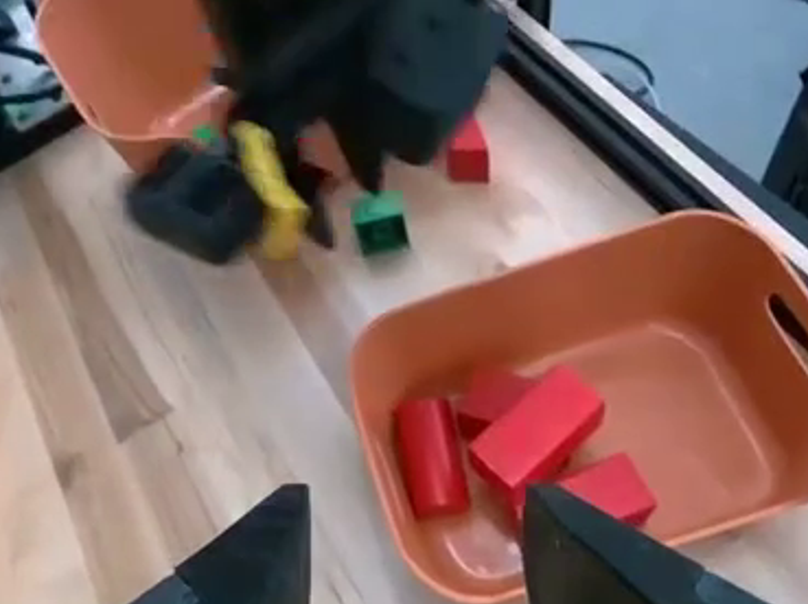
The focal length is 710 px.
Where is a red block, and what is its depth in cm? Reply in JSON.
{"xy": [423, 416], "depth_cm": 36.7}
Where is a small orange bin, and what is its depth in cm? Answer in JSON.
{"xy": [671, 307], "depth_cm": 38.2}
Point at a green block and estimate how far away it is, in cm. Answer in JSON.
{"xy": [379, 219], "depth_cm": 44.0}
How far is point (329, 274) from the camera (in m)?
0.464
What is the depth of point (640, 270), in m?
0.358
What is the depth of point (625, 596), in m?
0.073
